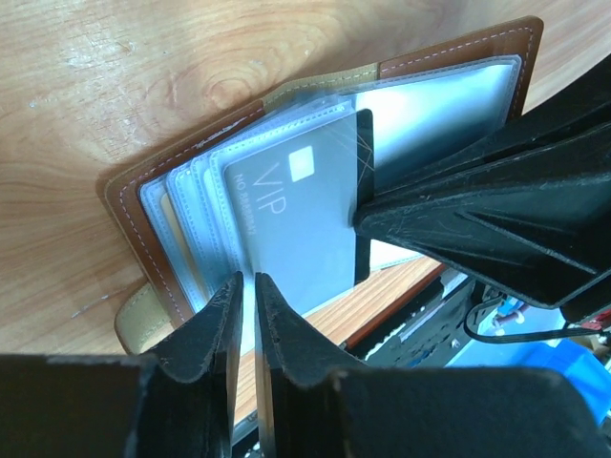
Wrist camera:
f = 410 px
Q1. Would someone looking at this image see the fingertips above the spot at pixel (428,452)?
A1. yes

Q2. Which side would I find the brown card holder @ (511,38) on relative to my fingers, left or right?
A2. right

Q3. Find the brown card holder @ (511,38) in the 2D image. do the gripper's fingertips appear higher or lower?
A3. lower

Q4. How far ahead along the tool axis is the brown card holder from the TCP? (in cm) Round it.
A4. 6

